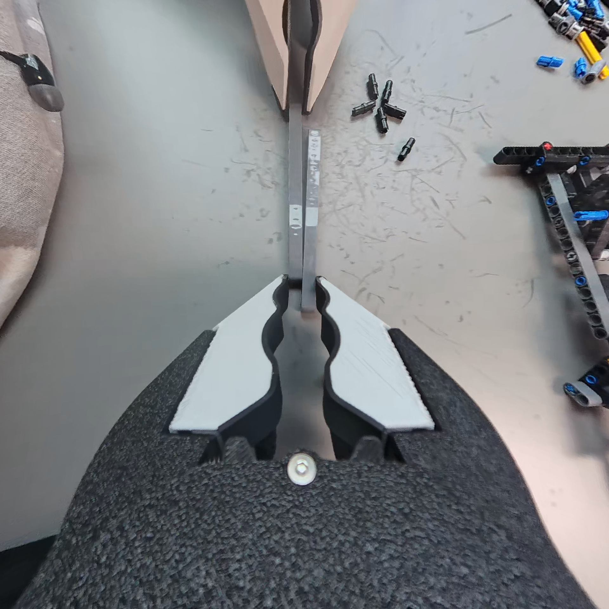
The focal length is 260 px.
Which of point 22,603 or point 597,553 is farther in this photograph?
point 597,553

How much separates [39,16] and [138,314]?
0.205 meters

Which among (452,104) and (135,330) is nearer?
(135,330)

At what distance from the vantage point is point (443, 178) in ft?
0.571

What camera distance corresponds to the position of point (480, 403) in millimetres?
155

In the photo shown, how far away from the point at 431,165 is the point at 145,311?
0.674ft

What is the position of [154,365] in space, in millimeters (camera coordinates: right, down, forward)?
(-84, 34, 143)

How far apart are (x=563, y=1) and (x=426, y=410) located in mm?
331

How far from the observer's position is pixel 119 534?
43 mm

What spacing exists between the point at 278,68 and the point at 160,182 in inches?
3.81

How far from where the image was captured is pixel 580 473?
0.153m

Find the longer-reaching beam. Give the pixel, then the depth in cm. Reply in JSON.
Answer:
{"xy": [311, 237], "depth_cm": 15.8}

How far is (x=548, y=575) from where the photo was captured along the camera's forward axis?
0.042 metres

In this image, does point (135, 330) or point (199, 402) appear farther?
point (135, 330)

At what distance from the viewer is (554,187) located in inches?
6.57

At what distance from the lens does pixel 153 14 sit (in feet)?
0.565

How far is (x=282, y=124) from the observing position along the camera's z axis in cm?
16.9

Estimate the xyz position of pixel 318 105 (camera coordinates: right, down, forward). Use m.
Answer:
(0.009, -0.135, 0.174)
